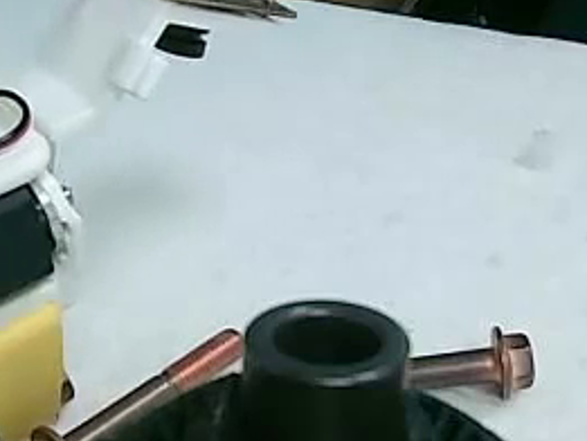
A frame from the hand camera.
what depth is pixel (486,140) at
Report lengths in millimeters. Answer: 340 millimeters.
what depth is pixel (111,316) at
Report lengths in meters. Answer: 0.294 meters.
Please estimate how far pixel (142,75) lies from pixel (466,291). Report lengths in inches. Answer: 4.2 inches.
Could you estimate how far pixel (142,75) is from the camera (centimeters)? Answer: 26.0 centimeters.
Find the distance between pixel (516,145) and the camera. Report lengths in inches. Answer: 13.3 inches.
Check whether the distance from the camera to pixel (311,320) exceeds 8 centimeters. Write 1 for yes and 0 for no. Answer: 1
